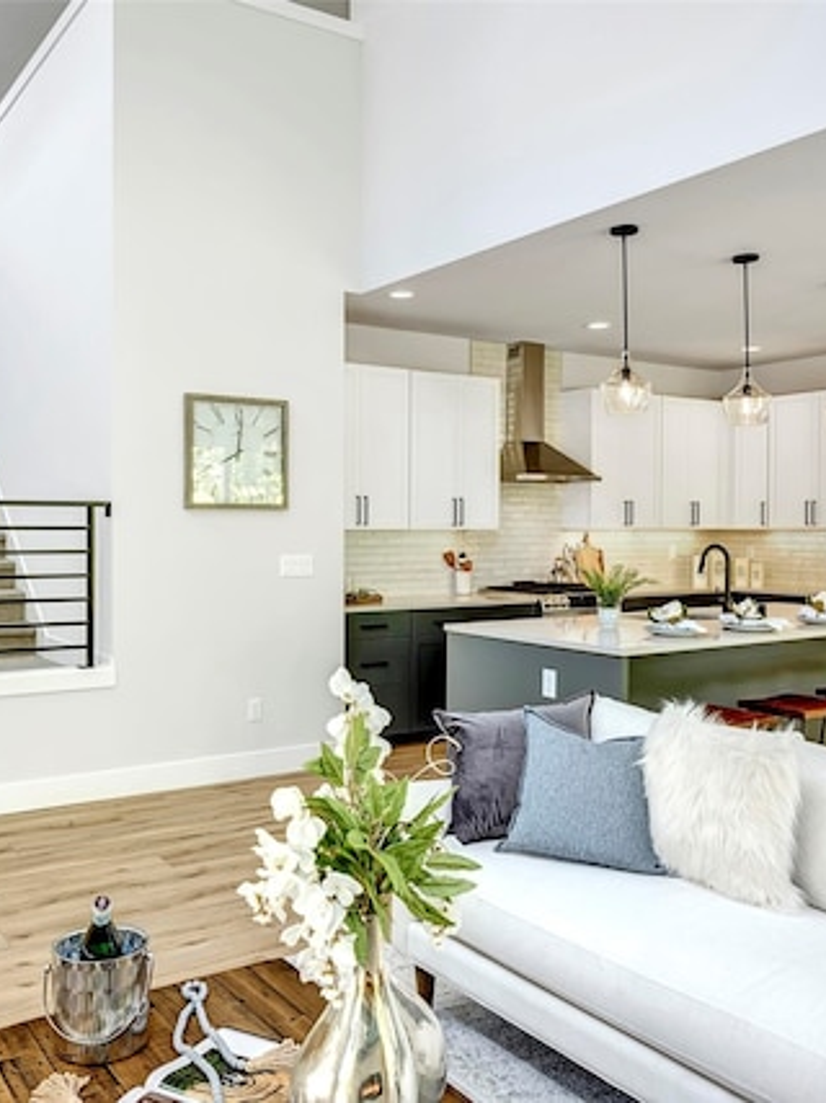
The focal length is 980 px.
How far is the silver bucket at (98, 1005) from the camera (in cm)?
173.6
